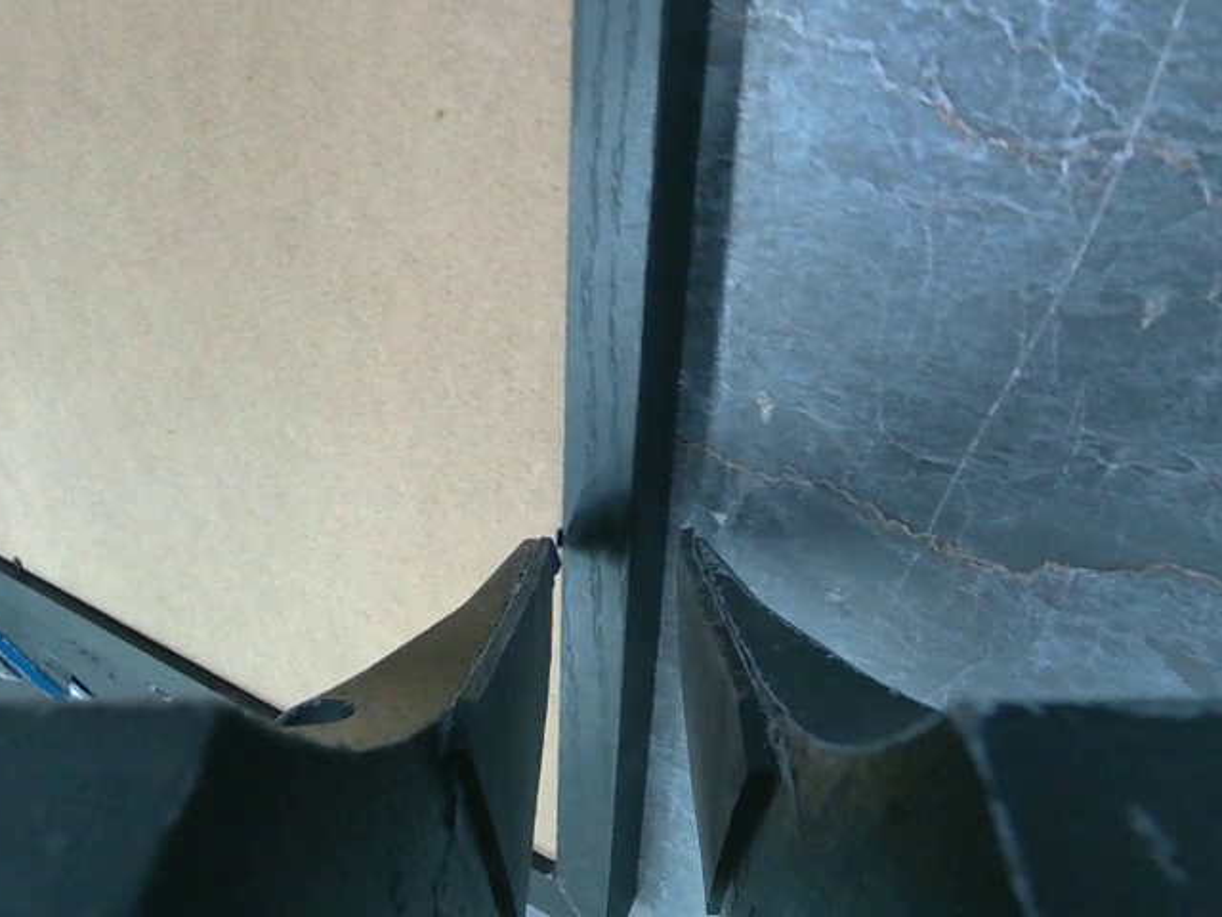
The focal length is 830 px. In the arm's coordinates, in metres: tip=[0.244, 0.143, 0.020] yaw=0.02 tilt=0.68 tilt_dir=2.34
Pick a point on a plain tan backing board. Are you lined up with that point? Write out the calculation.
Plain tan backing board: pixel (189, 214)
Spot straight below the gripper: (624, 544)
Gap right in the picture ≈ -0.109 m
Gap up in the picture ≈ 0.052 m
Picture right, in the arm's axes = (cos(yaw), sin(yaw)) = (cos(0.02), sin(0.02)) = (1.000, 0.020)
Picture up, in the arm's axes = (-sin(yaw), cos(yaw)) = (-0.020, 1.000)
Move = gap right × picture right + gap up × picture up = -0.109 × (1.000, 0.020) + 0.052 × (-0.020, 1.000) = (-0.110, 0.050) m
Goal = tip + move = (0.244, 0.143) + (-0.110, 0.050) = (0.134, 0.193) m
Length of the move = √((-0.110)² + 0.050²) = 0.121 m
Lined up (within 0.02 m)? 0.121 ≥ 0.02, so no
